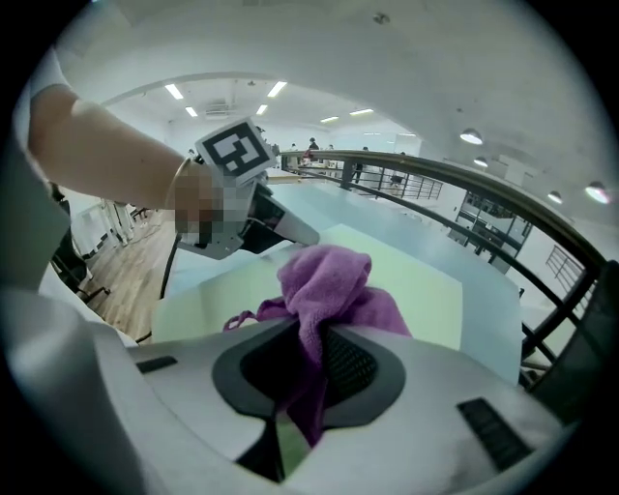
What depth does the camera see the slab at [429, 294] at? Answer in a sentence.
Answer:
Measured from the camera, the slab at [429, 294] is 14.6 cm away.
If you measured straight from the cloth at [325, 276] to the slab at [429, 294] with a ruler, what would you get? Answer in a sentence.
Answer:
The vector from the cloth at [325, 276] to the slab at [429, 294] has a length of 14.9 cm.
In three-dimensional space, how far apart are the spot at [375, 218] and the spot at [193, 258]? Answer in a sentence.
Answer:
The direct distance between the spot at [375, 218] and the spot at [193, 258] works out to 55.2 cm.
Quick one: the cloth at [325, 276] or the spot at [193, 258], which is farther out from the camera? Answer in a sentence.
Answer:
From the camera's viewpoint, the farther of the spot at [193, 258] and the cloth at [325, 276] is the spot at [193, 258].
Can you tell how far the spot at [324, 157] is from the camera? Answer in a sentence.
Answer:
Seen from the camera, the spot at [324, 157] lies at a depth of 119.9 cm.
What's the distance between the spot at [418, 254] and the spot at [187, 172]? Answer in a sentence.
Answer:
The distance separating the spot at [418, 254] and the spot at [187, 172] is roughly 46.2 cm.
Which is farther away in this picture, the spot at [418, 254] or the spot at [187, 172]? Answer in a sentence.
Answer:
From the camera's viewpoint, the farther of the spot at [418, 254] and the spot at [187, 172] is the spot at [418, 254].
